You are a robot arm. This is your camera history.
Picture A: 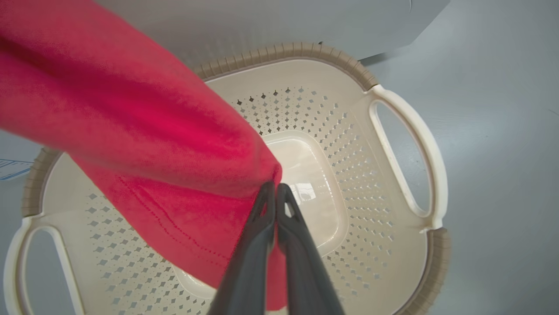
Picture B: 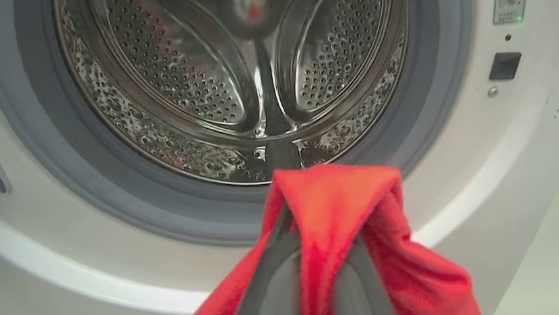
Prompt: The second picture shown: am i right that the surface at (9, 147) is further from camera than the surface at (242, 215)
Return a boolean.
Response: false

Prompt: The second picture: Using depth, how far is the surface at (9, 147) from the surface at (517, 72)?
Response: The segment joining the surface at (9, 147) and the surface at (517, 72) has a length of 16 inches.

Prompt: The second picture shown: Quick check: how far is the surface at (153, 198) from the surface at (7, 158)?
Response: Measured point to point, the surface at (153, 198) and the surface at (7, 158) are 4 inches apart.

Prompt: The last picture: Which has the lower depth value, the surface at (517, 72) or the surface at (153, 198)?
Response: Between the surface at (517, 72) and the surface at (153, 198), the one closer to the camera is the surface at (517, 72).

